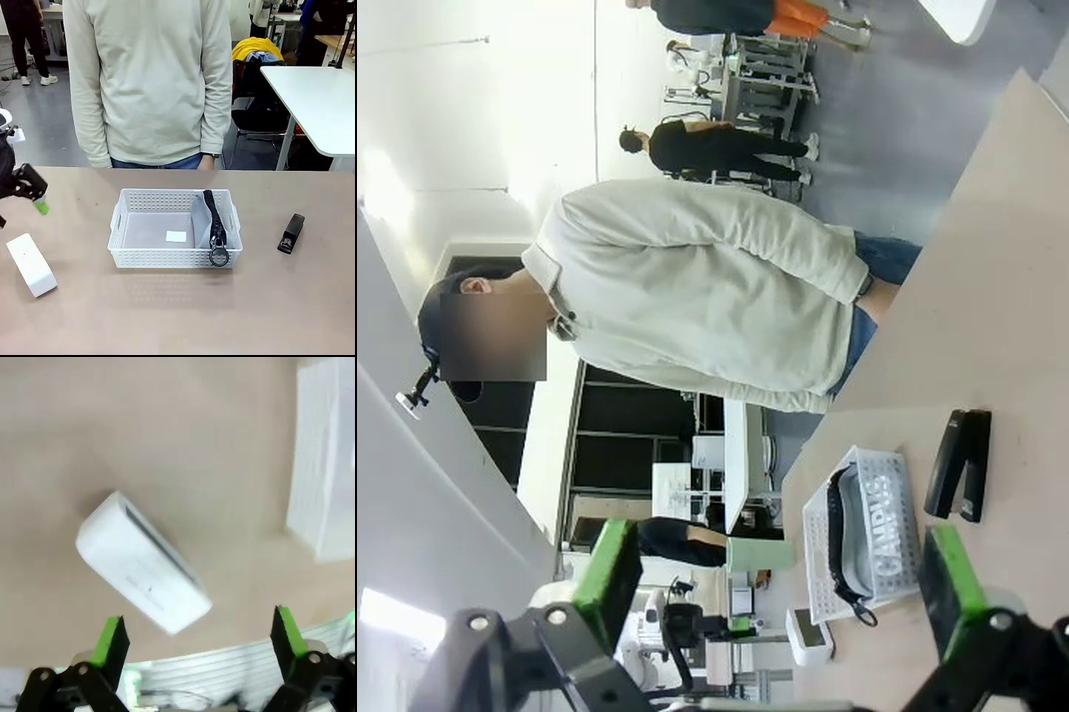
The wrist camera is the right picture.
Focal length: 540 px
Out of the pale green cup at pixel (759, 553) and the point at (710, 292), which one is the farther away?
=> Of the pair the pale green cup at pixel (759, 553) and the point at (710, 292), the one farther out is the pale green cup at pixel (759, 553).
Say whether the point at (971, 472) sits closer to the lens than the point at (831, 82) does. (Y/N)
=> Y
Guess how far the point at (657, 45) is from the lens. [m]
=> From where the picture was taken, the point at (657, 45) is about 3.86 m away.
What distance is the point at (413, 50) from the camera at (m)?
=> From where the picture was taken, the point at (413, 50) is about 3.49 m away.
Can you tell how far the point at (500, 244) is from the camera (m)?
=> Relative to the camera, the point at (500, 244) sits at a depth of 5.26 m.
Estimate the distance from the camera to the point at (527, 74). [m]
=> The point at (527, 74) sits 3.91 m from the camera.
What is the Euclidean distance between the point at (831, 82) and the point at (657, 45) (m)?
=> Going straight from the point at (831, 82) to the point at (657, 45) covers 1.46 m.
